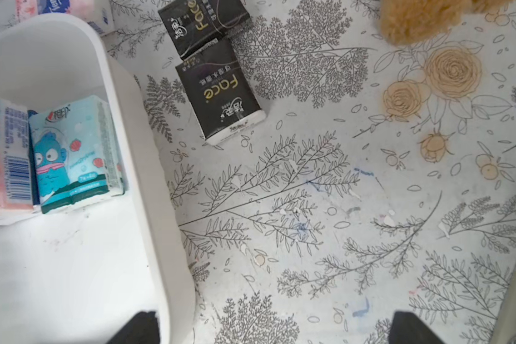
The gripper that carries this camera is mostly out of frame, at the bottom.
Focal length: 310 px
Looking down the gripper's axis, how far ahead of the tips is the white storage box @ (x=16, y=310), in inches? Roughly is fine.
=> I'd say 4 inches.
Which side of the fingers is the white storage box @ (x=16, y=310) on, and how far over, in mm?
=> 201 millimetres left or so.
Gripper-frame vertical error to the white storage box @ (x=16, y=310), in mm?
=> Move 118 millimetres down.
